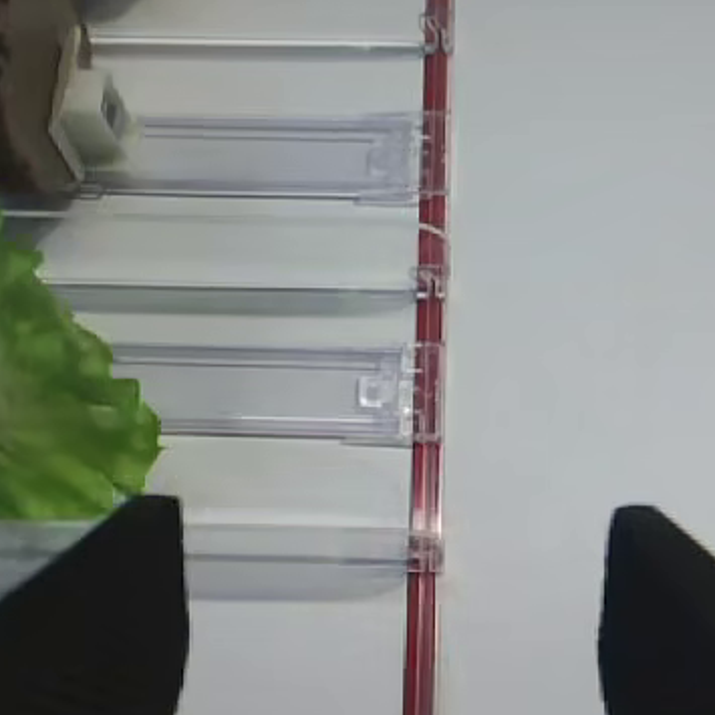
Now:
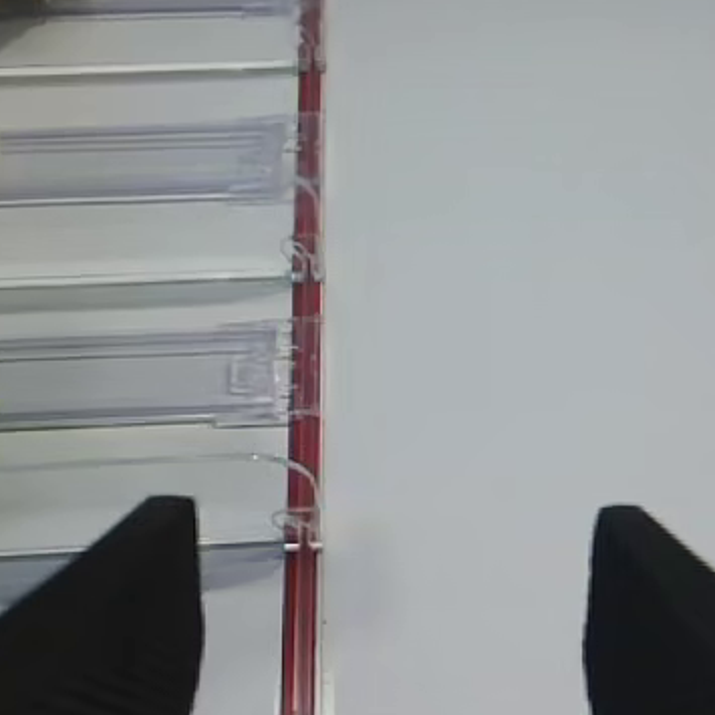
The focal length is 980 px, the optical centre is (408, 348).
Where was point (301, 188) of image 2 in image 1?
[426, 195]
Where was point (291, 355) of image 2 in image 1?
[414, 378]
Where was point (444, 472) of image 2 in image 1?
[552, 502]
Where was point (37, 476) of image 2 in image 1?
[188, 482]
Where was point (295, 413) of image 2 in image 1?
[418, 438]
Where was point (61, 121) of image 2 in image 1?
[192, 103]
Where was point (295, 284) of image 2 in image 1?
[419, 301]
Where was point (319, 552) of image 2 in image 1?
[438, 573]
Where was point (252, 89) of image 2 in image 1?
[379, 73]
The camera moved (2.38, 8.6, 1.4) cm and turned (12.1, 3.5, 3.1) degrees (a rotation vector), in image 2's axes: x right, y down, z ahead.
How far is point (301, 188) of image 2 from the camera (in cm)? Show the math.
Match in image 1: (426, 195)
Lens distortion: small
Without the rotation = (426, 195) rotated by (-12.1, -3.5, -3.1) degrees = (363, 404)
Parallax in y = 404 - 188 = 216 px
Pixels from centre = 404 - 348 = 56 px
Depth = (focal length * move down - pixels from centre * move ahead) / parallax = (980 * 8.6 - 56 * 1.4) / 216 = (8428 - 78.4) / 216 = 8349.6 / 216 = 38.7 cm
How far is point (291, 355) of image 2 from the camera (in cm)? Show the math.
Match in image 1: (414, 378)
Lens distortion: small
Without the rotation = (414, 378) rotated by (-12.1, -3.5, -3.1) degrees = (361, 591)
Parallax in y = 591 - 355 = 236 px
Pixels from centre = 591 - 348 = 243 px
Depth = (focal length * move down - pixels from centre * move ahead) / parallax = (980 * 8.6 - 243 * 1.4) / 236 = (8428 - 340.2) / 236 = 8087.8 / 236 = 34.3 cm
